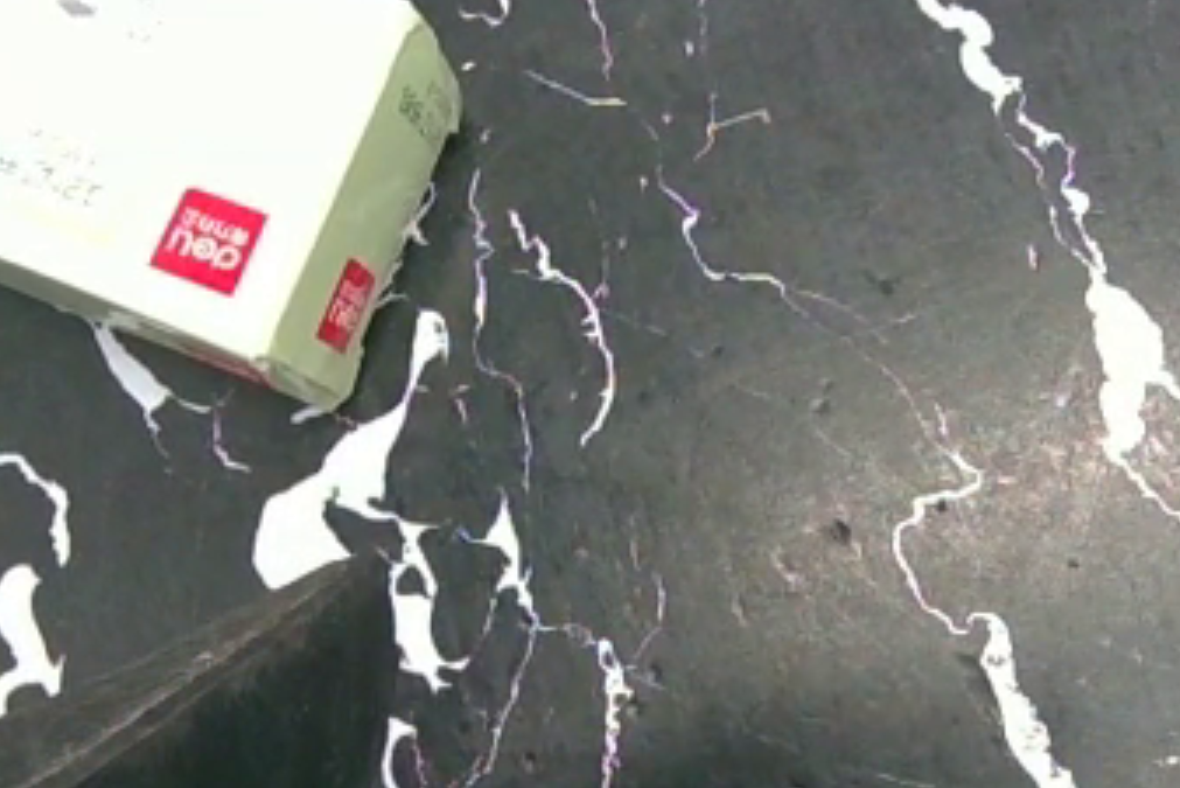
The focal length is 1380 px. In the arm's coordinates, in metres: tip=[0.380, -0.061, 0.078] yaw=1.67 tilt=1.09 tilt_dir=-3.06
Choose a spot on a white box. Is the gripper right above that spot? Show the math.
White box: pixel (54, 103)
Going straight down, the gripper lands at: (774, 637)
Gap right in the picture ≈ -0.100 m
Gap up in the picture ≈ 0.070 m
Picture right, in the arm's axes = (cos(yaw), sin(yaw)) = (cos(1.67), sin(1.67)) = (-0.099, 0.995)
Picture up, in the arm's axes = (-sin(yaw), cos(yaw)) = (-0.995, -0.099)
Move = gap right * picture right + gap up * picture up = -0.100 * (-0.099, 0.995) + 0.070 * (-0.995, -0.099) = (-0.060, -0.106) m
New position = tip + move = (0.380, -0.061) + (-0.060, -0.106) = (0.320, -0.167) m
Distance to move = sqrt((-0.060)^2 + (-0.106)^2) = 0.122 m
Lined up (within 0.02 m)? 0.122 >= 0.02, so no
